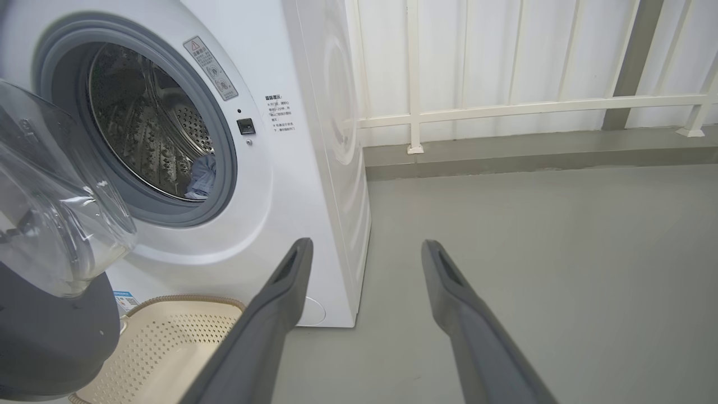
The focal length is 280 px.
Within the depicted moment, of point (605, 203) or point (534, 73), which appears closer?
point (605, 203)

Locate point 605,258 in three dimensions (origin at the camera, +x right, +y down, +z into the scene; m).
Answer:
(0.596, 0.139, 0.643)

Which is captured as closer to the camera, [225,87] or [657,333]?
[225,87]

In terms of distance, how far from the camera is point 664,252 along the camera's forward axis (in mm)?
625

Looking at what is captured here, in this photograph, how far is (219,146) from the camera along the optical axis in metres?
0.400

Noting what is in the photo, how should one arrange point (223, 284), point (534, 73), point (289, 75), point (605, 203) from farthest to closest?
1. point (534, 73)
2. point (605, 203)
3. point (223, 284)
4. point (289, 75)

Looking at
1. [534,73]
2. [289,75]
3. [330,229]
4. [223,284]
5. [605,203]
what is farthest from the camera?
[534,73]

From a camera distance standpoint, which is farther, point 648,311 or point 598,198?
point 598,198

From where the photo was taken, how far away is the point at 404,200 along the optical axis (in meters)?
1.022

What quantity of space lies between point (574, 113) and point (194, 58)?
1380 millimetres

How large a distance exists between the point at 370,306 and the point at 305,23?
1.813 ft

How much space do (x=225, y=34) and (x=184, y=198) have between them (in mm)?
378

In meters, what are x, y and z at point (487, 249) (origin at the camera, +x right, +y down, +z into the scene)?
(0.344, 0.130, 0.733)

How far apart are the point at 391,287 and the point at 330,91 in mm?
463

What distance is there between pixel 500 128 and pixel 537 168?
0.795ft

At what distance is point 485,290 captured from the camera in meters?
0.615

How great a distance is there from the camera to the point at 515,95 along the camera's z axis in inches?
42.11

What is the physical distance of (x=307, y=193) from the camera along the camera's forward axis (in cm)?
40.8

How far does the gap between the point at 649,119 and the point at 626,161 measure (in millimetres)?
277

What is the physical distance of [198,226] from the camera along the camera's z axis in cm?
49.4

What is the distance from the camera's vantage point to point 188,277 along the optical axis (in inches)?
21.09

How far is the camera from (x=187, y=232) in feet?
1.651

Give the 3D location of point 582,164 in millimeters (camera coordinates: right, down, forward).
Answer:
(868, -144, 1041)
